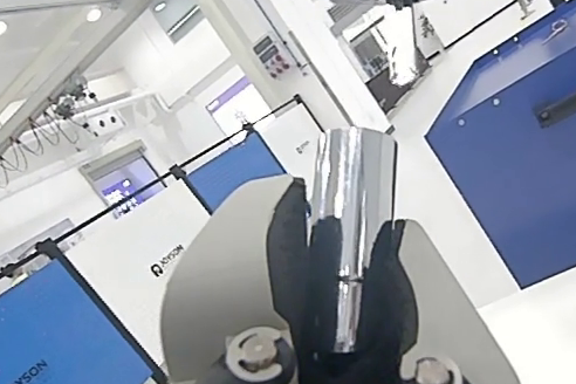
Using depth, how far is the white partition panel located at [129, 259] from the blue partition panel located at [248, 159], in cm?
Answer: approx. 170.1 centimeters
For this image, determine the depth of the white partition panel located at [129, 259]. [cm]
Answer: approx. 398.3 centimeters
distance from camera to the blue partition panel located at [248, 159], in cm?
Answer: approx. 530.0 centimeters
